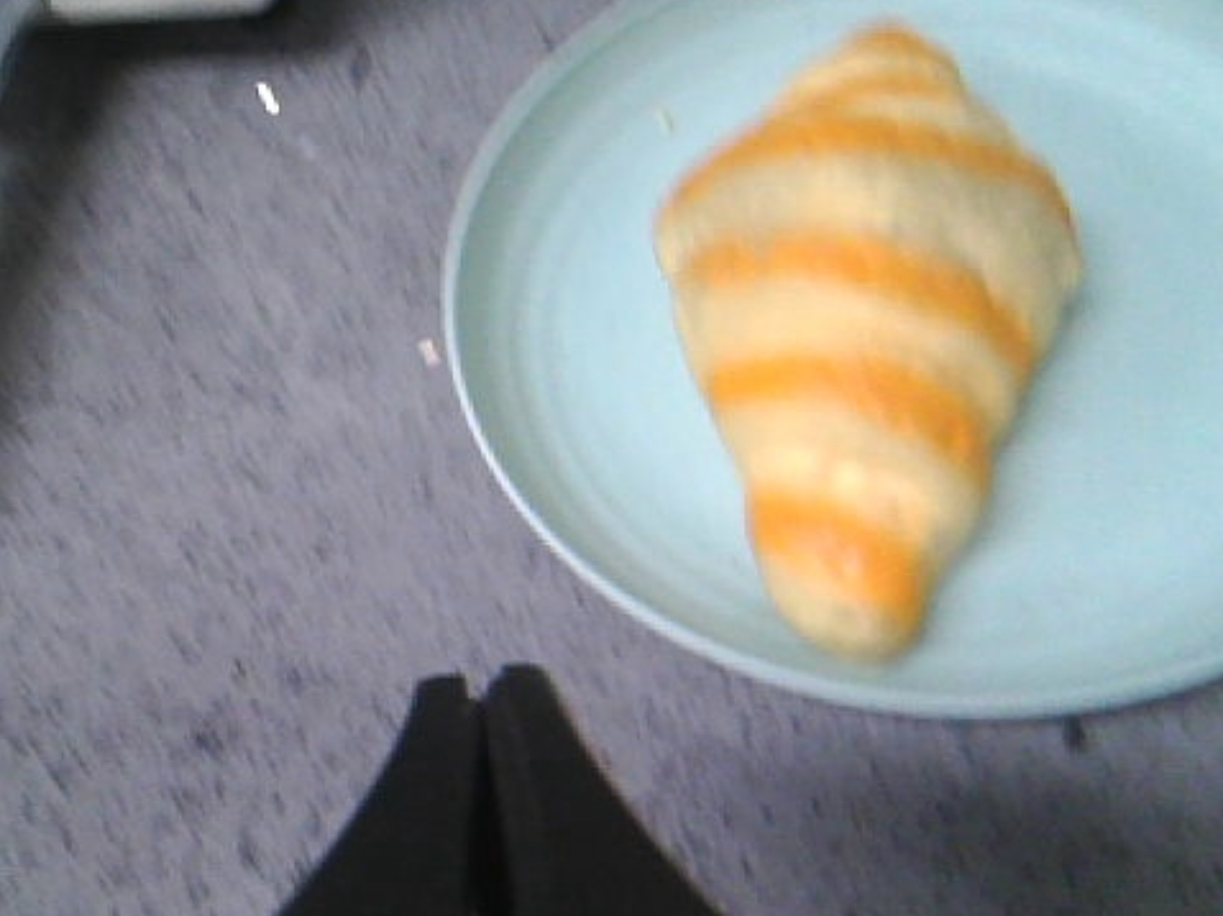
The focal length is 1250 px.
**Question:** Estimate the whole bread at pixel 871,328's real width, not how big it looks in the image. Measure in cm.
**Answer:** 7.8 cm.

